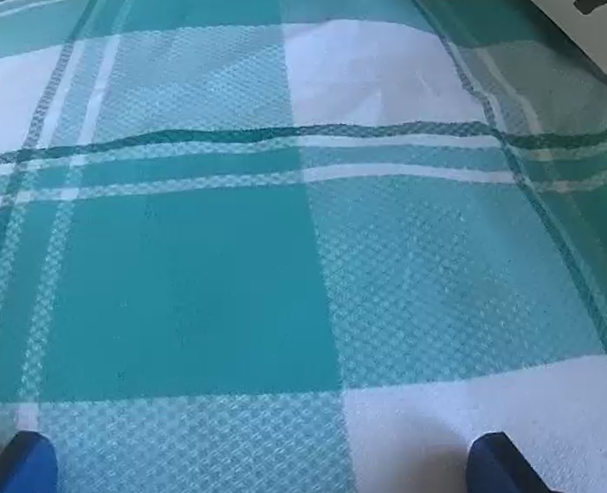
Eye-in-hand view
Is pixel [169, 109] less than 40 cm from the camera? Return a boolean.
True
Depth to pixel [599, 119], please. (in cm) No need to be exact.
20 cm
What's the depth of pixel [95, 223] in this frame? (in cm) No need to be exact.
15 cm
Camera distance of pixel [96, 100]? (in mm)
192 mm
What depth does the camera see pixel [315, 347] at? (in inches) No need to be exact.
5 in
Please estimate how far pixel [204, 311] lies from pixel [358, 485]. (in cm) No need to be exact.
6 cm
